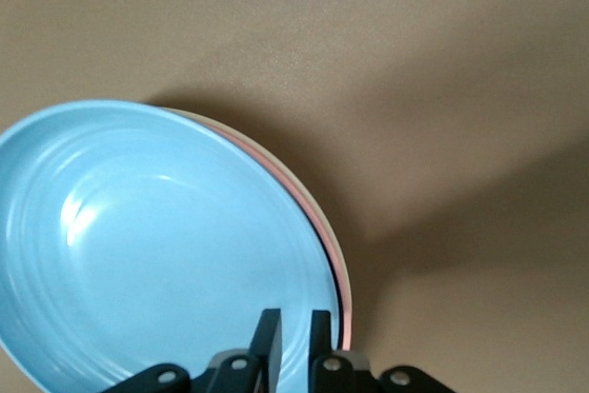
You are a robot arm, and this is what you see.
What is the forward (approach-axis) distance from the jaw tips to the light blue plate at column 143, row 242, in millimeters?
59
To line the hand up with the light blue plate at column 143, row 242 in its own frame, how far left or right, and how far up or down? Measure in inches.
3.4 to the left; 0.9 up
